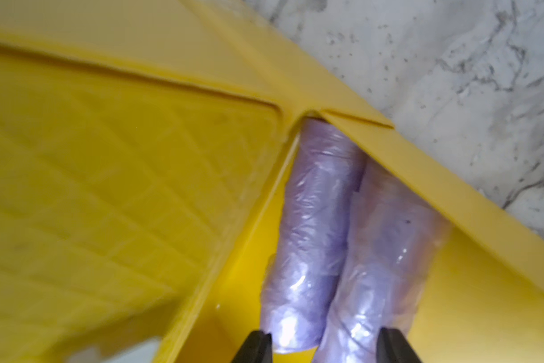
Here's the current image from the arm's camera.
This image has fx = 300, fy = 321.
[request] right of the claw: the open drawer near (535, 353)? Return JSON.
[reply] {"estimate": true}
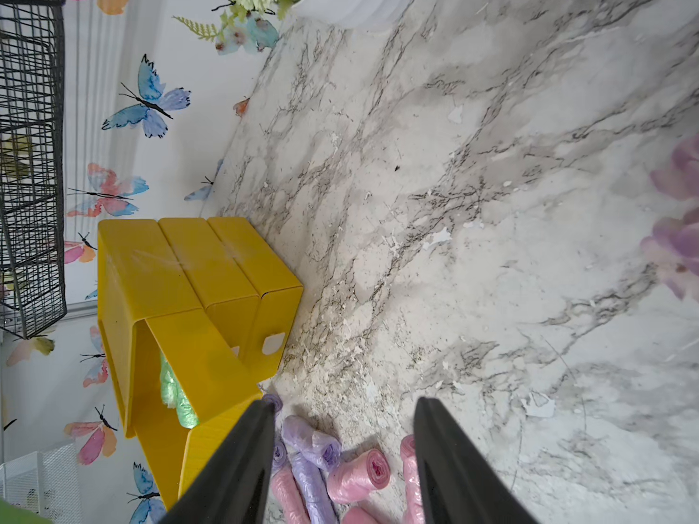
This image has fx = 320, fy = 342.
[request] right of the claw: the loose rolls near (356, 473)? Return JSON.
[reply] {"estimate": true}
